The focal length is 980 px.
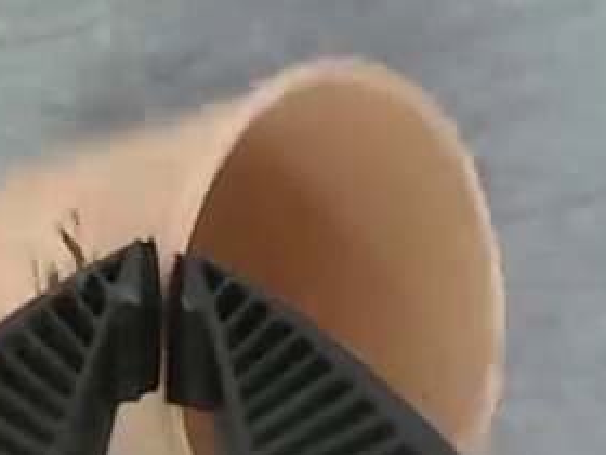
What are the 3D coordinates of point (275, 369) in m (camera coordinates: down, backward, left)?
(0.016, -0.112, 0.003)

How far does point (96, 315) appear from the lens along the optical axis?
124mm

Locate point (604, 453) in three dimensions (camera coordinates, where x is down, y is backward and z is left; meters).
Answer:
(0.065, -0.308, -0.087)

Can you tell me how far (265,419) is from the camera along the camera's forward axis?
103 mm

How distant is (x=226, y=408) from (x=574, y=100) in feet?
0.761

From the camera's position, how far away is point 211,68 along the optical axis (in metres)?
0.276

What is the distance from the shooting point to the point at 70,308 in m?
0.119

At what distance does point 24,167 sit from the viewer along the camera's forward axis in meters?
0.259

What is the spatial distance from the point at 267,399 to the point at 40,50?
18.3cm

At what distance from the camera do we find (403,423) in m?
0.101

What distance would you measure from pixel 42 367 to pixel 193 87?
0.175 meters

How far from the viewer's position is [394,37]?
0.294 metres

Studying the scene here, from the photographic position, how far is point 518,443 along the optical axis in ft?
0.984

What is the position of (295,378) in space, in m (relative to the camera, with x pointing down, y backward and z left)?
(0.016, -0.108, 0.001)

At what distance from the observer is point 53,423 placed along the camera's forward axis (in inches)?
3.91

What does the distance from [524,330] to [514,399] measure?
20 millimetres
